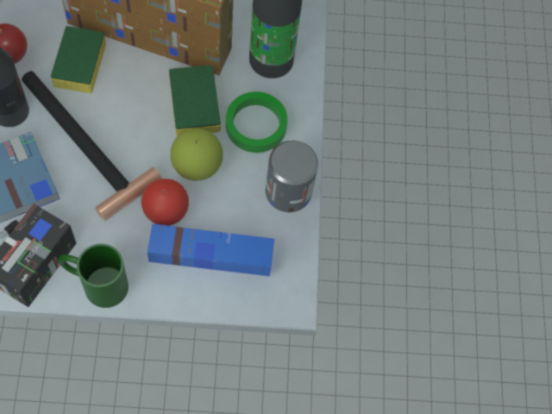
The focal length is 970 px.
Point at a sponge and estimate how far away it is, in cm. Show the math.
Location: (194, 98)
Edge pixels: (173, 103), (216, 97)
Size in the image = √((216 − 173)² + (103 − 97)²) = 43 px
Physical size ≈ 7.1 cm
Depth = focal length × physical size / size in the image = 970 × 7.1 / 43 = 160.2 cm
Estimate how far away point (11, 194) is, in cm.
148.0
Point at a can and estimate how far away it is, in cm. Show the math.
Location: (291, 176)
Edge pixels: (267, 172), (314, 180)
Size in the image = √((314 − 267)² + (180 − 172)²) = 48 px
Physical size ≈ 7.0 cm
Depth = focal length × physical size / size in the image = 970 × 7.0 / 48 = 141.5 cm
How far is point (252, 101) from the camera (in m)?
1.585
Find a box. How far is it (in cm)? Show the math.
Location: (33, 254)
Edge pixels: (3, 291), (58, 218)
Size in the image = √((58 − 3)² + (291 − 218)²) = 91 px
Physical size ≈ 13.2 cm
Depth = focal length × physical size / size in the image = 970 × 13.2 / 91 = 140.7 cm
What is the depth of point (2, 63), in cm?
141.7
